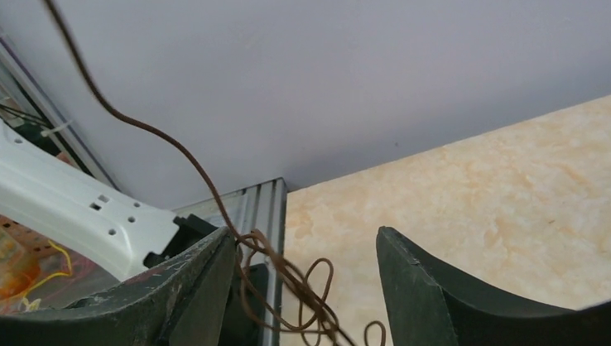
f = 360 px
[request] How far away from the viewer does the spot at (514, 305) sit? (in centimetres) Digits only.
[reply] 7
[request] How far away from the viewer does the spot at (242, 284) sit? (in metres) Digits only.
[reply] 0.45
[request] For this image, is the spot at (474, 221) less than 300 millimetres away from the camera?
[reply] No
